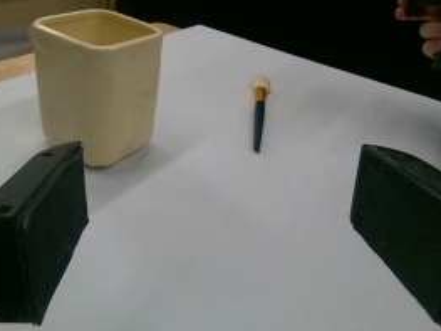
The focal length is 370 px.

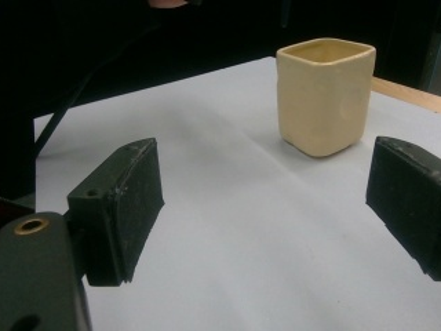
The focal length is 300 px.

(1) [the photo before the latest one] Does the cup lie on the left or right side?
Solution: Left.
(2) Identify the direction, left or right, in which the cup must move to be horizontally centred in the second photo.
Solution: Left.
